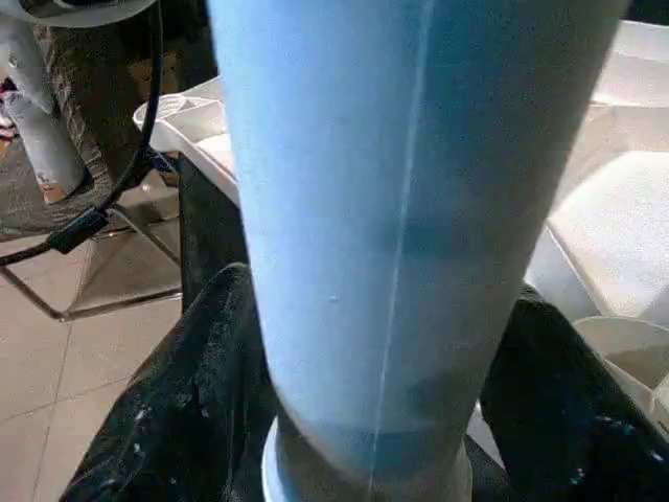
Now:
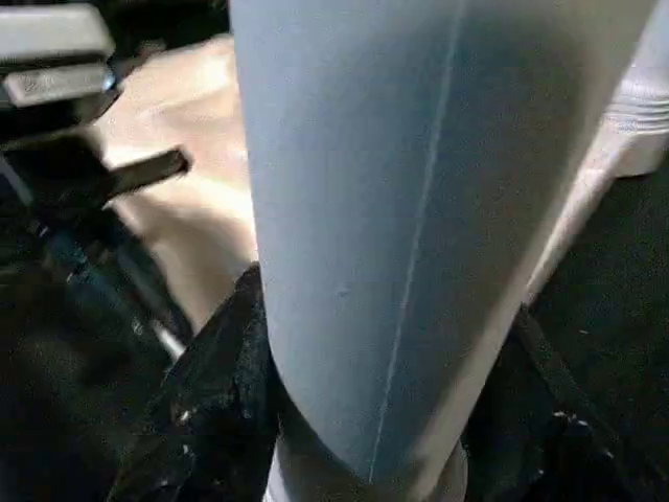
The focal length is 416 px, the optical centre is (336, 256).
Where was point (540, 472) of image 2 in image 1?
on the gripper
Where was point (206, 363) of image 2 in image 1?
on the gripper
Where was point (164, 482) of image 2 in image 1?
on the gripper
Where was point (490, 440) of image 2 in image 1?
on the gripper
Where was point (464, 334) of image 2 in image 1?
on the gripper
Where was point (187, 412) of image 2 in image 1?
on the gripper
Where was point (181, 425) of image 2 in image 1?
on the gripper
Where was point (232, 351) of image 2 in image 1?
on the gripper
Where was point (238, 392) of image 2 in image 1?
on the gripper
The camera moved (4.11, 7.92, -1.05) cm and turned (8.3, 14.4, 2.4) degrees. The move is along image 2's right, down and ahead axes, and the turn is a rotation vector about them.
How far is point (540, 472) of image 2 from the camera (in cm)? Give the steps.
Match in image 1: it moves with the camera, so can't triangulate
Depth ≈ 6.2 cm
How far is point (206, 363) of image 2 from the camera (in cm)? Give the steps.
Match in image 1: it moves with the camera, so can't triangulate
Depth ≈ 6.4 cm
